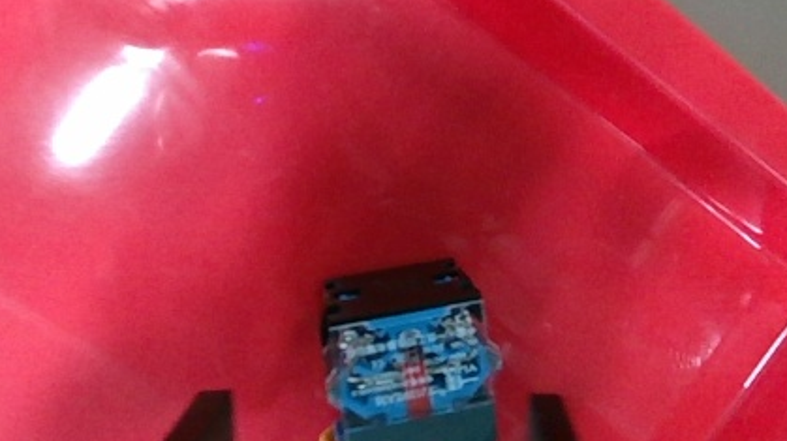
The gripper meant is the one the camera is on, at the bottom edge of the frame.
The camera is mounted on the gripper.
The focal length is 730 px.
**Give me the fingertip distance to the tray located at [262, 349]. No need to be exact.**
0.03 m

